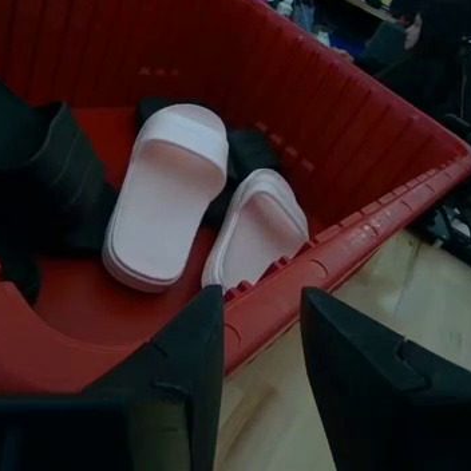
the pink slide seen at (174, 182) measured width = 3.4 inches
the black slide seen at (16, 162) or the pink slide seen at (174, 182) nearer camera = the black slide
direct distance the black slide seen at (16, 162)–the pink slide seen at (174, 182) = 5.9 inches
